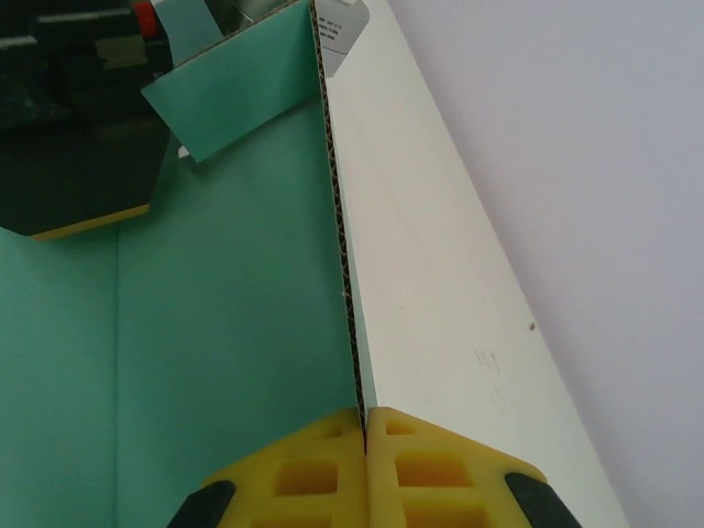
What is the distance between the camera and pixel 674,241? Roughly is fine. 38 centimeters
Are the camera and pixel 619,69 more than 74 centimeters apart? nope
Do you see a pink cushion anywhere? nope
